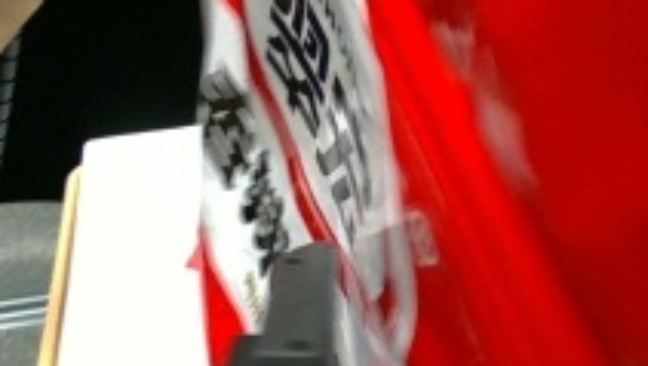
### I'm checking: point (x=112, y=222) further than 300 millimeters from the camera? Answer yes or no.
Yes.

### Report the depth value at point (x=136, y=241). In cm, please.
37.4 centimeters.

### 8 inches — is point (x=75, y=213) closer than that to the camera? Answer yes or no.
No.

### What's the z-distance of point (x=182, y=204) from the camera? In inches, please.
15.9 inches.

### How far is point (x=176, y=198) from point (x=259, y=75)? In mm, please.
286 millimeters.

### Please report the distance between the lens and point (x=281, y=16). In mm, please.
118 millimeters.

